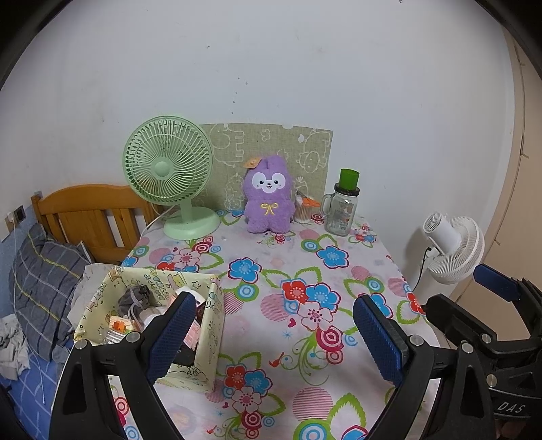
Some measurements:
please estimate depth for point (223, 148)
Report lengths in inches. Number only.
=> 22.7
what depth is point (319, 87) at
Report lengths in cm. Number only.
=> 47.7
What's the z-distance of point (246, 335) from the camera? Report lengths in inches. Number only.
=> 12.3
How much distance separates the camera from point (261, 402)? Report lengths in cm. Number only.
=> 21.7
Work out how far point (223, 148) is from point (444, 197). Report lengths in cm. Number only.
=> 89.5
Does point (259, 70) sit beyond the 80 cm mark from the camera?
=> No.
